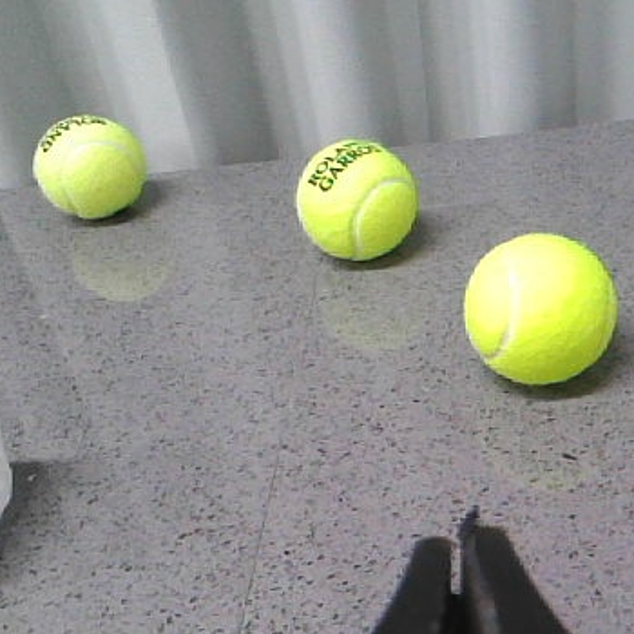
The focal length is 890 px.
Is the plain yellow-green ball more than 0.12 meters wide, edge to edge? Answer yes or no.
no
